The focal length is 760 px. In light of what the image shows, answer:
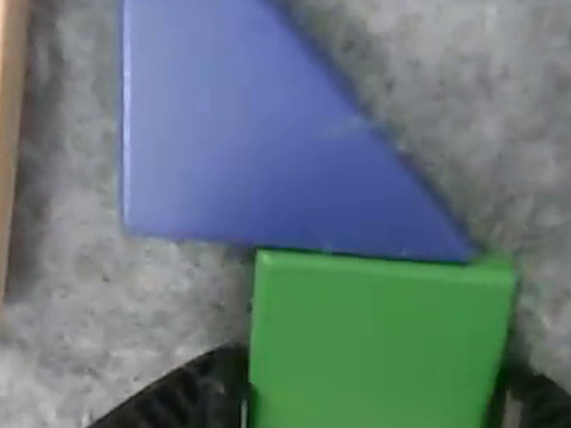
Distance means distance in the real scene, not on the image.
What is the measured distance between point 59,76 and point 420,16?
4.6cm

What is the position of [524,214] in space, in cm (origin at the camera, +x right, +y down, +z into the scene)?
(3.2, 0.0, 10.5)

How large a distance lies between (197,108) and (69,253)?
0.031 meters

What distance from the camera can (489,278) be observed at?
4.11 inches

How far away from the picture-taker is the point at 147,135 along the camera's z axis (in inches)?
3.80

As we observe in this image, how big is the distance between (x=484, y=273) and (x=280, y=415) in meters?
0.036

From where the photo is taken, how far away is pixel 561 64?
0.317ft

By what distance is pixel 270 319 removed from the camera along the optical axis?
0.107m

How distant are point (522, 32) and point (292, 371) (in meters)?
0.055

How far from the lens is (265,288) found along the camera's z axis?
0.344 feet

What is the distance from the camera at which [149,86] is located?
0.308ft

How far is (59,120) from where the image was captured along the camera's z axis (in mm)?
101

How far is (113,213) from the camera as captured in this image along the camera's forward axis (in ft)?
0.350

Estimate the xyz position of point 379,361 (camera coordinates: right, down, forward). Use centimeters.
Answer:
(1.4, 2.1, 10.9)

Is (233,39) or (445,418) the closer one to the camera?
(233,39)

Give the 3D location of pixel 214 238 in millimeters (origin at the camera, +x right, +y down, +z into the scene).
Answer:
(-10, 3, 103)

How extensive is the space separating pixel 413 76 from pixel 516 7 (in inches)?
0.56

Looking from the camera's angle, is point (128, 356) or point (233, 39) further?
point (128, 356)

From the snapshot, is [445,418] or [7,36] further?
[445,418]

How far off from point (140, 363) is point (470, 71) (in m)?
0.064

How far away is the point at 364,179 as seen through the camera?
0.327 ft
